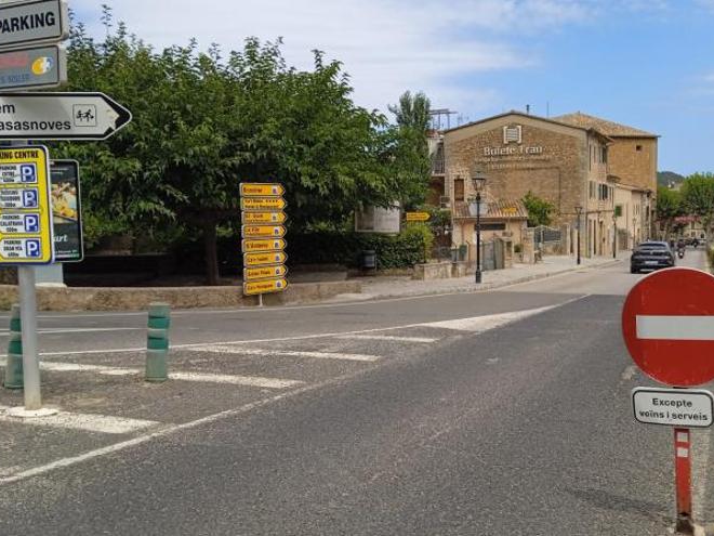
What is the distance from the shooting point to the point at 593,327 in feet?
45.3

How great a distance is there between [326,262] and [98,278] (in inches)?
329

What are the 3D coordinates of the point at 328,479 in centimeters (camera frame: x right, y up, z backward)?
(-19, -142, -519)

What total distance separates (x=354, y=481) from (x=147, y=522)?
1.36 meters

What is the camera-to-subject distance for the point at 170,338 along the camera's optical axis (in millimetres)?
12886

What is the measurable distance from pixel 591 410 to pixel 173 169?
16.5 meters

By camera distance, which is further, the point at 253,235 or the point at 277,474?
the point at 253,235

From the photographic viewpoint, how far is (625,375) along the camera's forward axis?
29.5 feet

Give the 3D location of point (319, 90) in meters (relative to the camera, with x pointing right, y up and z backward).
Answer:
(-1.11, 5.32, -23.17)

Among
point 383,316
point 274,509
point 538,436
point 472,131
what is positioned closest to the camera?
point 274,509

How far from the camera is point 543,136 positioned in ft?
194

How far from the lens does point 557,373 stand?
919 cm

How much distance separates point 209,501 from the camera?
477 cm

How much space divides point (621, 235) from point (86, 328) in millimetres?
70302

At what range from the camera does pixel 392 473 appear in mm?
5299

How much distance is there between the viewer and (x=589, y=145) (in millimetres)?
58717

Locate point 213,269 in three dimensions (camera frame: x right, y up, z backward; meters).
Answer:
(-4.44, -0.03, -24.19)

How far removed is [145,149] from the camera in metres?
20.7

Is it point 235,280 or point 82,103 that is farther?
point 235,280

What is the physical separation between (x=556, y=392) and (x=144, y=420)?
413 cm

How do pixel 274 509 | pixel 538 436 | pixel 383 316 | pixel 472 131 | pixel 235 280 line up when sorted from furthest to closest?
pixel 472 131
pixel 235 280
pixel 383 316
pixel 538 436
pixel 274 509

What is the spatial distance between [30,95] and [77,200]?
1.05 metres

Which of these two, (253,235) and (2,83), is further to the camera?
(253,235)
